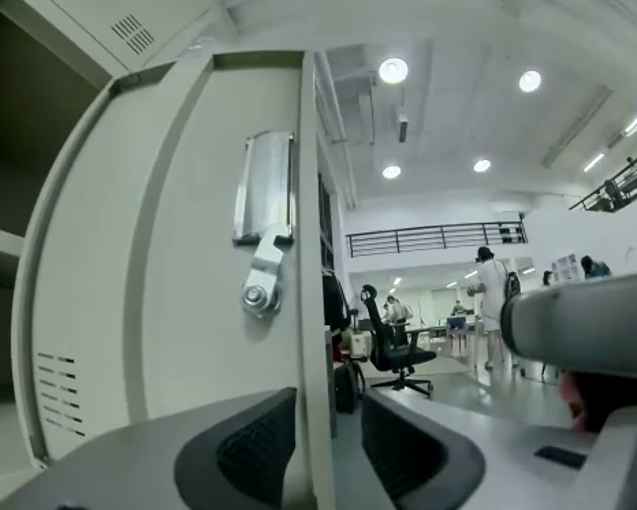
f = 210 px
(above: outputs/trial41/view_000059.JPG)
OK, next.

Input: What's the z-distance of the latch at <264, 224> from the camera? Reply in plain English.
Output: In camera coordinates, the latch at <264, 224> has a depth of 0.4 feet.
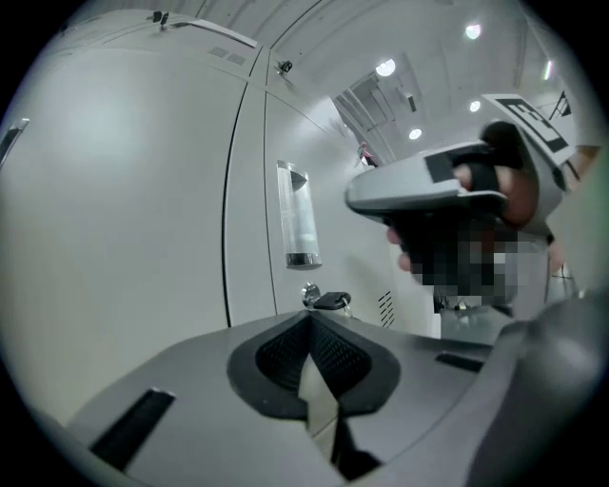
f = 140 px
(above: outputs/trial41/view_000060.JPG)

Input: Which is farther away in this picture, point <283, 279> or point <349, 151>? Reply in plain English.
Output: Of the pair point <283, 279> and point <349, 151>, the one farther out is point <349, 151>.
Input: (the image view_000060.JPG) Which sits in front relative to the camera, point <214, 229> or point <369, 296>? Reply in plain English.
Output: In the depth comparison of point <214, 229> and point <369, 296>, the closer one is point <214, 229>.
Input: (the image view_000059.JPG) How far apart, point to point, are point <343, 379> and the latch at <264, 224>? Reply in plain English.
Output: The direct distance between point <343, 379> and the latch at <264, 224> works out to 5.6 feet.
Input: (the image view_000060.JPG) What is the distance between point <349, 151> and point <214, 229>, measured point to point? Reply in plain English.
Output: The distance separating point <349, 151> and point <214, 229> is roughly 1.2 feet.
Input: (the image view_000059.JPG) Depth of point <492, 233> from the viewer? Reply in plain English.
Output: In camera coordinates, point <492, 233> has a depth of 16.8 feet.
